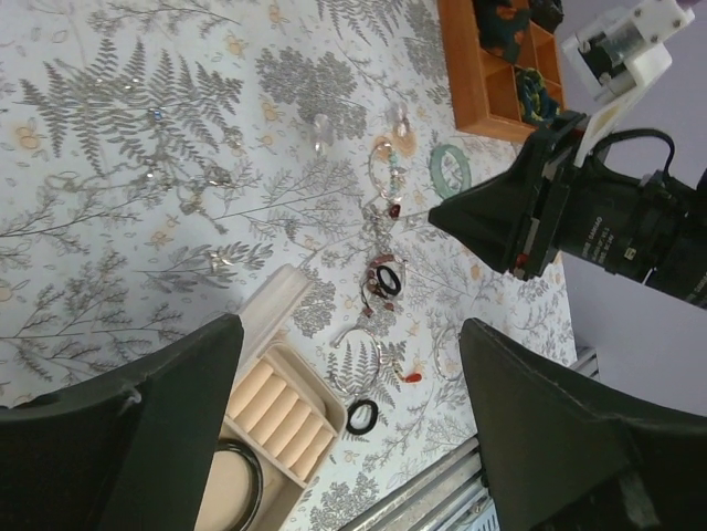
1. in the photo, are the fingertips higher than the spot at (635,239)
no
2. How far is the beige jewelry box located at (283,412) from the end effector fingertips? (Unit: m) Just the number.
0.213
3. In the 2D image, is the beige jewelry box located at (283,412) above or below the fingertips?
below
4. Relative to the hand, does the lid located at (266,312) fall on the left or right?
left
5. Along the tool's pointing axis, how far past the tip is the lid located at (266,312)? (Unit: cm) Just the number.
4.7
